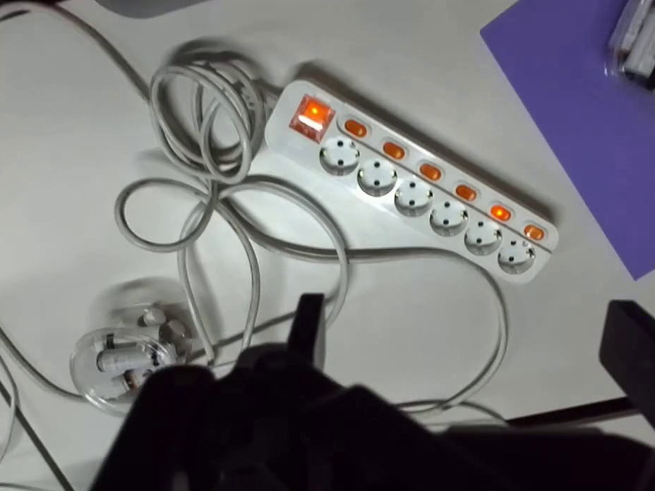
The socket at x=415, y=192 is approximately 1.5 in in width.
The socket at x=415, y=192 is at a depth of 20.8 in.
